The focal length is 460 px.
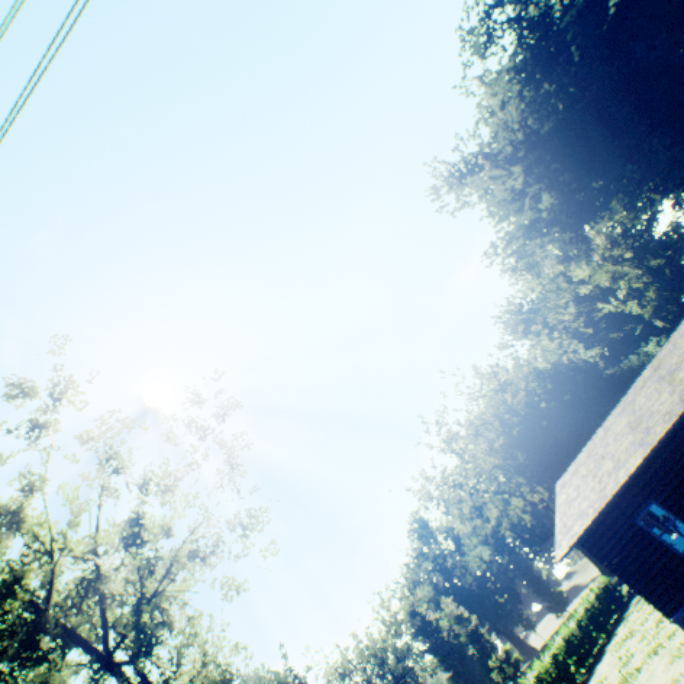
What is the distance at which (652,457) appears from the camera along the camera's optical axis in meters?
16.8

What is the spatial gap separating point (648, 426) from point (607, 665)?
18.8 metres

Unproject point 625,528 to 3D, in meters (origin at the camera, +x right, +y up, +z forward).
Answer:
(10.15, -6.68, 17.28)

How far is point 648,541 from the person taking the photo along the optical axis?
16818 millimetres

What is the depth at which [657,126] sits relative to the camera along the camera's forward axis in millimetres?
34774

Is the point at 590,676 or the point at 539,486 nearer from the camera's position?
the point at 590,676

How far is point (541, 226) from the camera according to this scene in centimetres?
4565

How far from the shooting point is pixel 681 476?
16.3 m

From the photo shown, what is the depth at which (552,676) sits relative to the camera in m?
30.2

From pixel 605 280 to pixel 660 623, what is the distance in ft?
93.6

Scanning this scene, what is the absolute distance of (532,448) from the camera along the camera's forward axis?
43.0m

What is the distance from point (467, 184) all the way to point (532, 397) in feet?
67.6

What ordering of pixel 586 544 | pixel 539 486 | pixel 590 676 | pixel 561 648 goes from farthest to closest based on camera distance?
pixel 539 486 → pixel 561 648 → pixel 590 676 → pixel 586 544

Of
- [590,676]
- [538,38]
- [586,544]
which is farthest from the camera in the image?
[538,38]

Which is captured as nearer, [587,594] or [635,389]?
[635,389]

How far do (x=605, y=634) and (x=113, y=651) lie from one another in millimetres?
36018

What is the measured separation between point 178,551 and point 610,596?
38307 mm

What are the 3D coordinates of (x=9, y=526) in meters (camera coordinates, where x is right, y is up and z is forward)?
(-12.22, -6.76, 16.51)

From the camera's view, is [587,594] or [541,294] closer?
[587,594]

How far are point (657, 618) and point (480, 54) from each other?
134ft

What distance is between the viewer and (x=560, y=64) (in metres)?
35.8

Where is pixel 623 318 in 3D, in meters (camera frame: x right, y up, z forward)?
(32.22, 2.82, 54.86)

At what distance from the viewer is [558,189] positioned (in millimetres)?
37947
